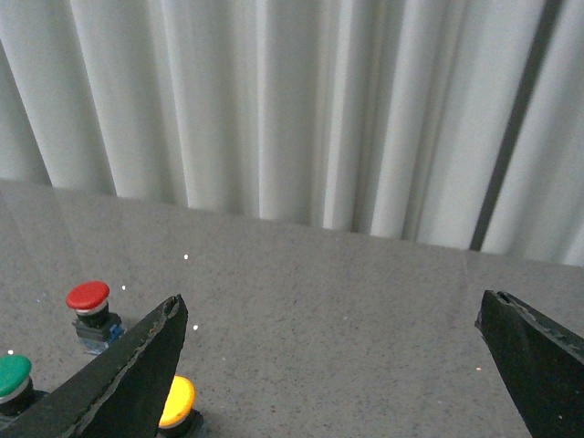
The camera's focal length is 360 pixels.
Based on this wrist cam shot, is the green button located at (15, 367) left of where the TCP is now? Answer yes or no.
yes

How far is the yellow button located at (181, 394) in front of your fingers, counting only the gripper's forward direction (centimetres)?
9.4 centimetres

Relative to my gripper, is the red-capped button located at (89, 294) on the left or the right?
left

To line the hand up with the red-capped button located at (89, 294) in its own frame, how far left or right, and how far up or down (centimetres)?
left by 20.9 centimetres, then down by 17.0 centimetres

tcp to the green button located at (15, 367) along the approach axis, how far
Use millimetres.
114 millimetres

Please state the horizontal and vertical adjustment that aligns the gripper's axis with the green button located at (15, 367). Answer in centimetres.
left by 22.9 centimetres, then down by 17.3 centimetres

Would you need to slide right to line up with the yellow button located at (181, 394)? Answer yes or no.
no

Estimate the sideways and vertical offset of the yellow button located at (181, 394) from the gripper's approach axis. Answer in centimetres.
left by 9.2 centimetres, then down by 17.8 centimetres

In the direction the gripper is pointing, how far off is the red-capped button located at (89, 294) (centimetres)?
19.7 centimetres

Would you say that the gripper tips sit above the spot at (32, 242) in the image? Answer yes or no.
no

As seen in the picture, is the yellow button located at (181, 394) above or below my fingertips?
below

